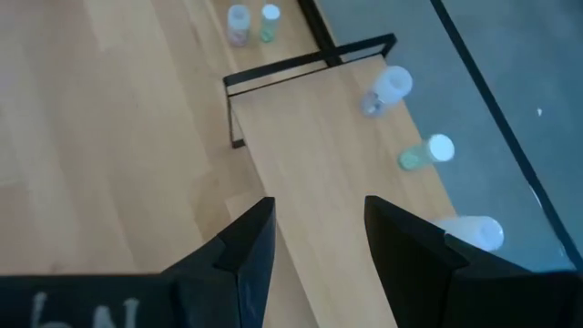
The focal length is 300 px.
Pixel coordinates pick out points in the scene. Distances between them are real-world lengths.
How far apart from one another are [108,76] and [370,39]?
0.380m

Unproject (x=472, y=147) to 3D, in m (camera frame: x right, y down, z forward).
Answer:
(0.951, -0.081, 1.532)

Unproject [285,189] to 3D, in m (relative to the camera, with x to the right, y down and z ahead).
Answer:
(-0.005, 0.027, 0.307)

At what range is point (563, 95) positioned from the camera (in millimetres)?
1721

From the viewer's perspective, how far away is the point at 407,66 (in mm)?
1568

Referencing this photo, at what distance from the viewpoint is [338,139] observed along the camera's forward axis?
0.329 m

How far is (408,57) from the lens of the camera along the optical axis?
5.182ft

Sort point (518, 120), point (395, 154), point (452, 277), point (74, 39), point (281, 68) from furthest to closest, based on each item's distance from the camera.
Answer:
1. point (518, 120)
2. point (74, 39)
3. point (395, 154)
4. point (281, 68)
5. point (452, 277)

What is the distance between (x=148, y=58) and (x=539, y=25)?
7.614 ft

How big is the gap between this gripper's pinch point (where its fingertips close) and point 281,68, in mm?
220

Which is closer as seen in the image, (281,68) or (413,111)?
(281,68)

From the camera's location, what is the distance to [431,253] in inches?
2.61

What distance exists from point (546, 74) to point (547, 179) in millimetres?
650

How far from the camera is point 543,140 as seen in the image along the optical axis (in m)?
1.628

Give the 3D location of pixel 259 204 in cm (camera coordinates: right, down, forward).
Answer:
(-1.1, 1.4, 10.0)

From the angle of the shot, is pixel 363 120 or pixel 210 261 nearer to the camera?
pixel 210 261

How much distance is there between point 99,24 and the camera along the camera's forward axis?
456 millimetres

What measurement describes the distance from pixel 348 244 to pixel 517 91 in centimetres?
190.5

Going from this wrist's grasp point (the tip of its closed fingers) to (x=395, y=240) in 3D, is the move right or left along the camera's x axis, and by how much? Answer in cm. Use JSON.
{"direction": "right", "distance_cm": 1.9}

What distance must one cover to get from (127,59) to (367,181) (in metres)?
0.401

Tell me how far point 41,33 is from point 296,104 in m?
0.413

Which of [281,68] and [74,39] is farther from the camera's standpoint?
[74,39]

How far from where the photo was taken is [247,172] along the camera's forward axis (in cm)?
44.9

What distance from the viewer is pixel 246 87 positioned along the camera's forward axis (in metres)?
0.322

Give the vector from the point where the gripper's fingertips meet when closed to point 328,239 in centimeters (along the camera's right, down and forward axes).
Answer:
(2.9, 6.0, 19.5)

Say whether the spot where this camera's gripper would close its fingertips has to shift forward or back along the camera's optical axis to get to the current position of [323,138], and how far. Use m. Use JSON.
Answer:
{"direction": "forward", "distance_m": 0.218}

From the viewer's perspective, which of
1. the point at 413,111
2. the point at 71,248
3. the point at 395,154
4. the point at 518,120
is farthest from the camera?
the point at 518,120
